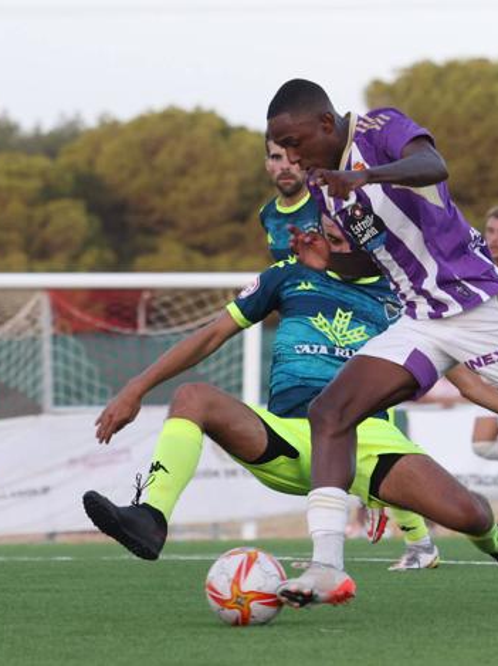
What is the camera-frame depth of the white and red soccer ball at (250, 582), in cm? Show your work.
Edge pixels: (205, 578), (286, 578)
Real size parallel to the image plane ~ 27.4 cm
Size in pixels = 286 - 205 = 81 px
Focal length ~ 3550 px
Distance from the camera = focal length * real size / size in pixels = 3550 * 27.4 / 81 = 1200.9 cm
